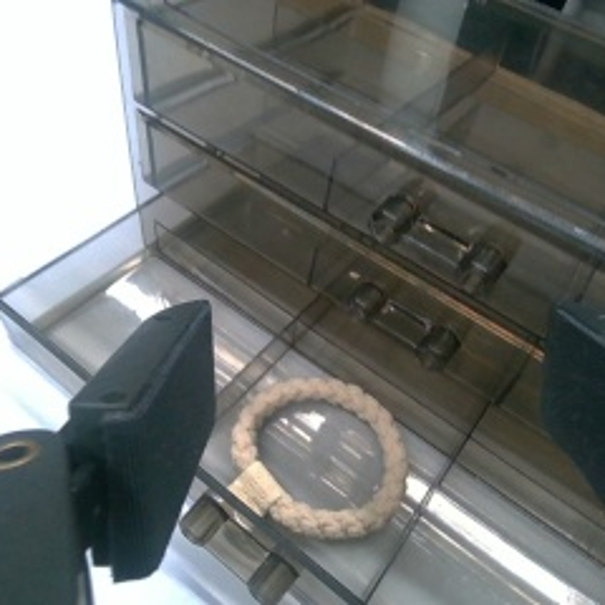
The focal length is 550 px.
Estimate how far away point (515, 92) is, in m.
0.23
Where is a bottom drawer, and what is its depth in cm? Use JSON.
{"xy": [500, 535], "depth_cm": 17.7}
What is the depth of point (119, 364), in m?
0.08
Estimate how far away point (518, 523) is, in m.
0.18
